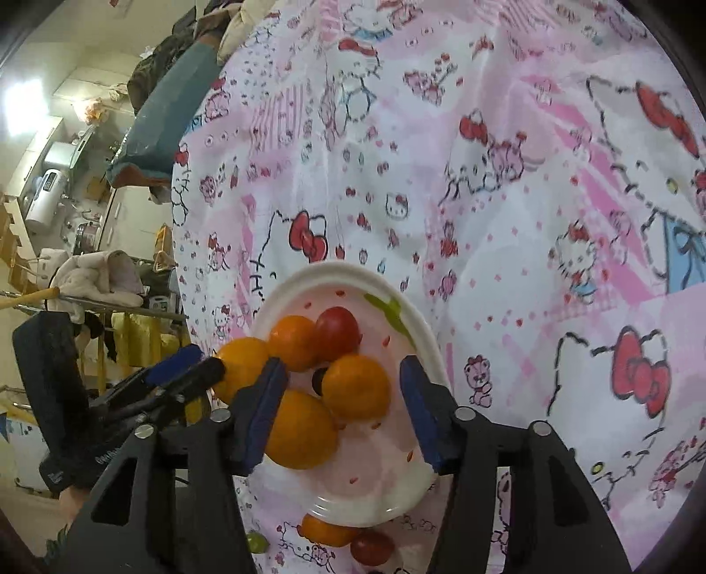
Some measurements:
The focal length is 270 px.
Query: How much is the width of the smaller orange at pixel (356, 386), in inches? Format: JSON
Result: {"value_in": 1.7}
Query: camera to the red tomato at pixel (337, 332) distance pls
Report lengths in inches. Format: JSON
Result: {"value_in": 7.1}
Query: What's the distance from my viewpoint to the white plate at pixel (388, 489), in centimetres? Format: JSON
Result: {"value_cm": 14.1}
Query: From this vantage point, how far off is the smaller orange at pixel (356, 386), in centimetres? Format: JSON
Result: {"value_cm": 15.5}
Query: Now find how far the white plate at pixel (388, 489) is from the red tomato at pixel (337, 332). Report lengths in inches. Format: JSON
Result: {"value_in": 4.4}
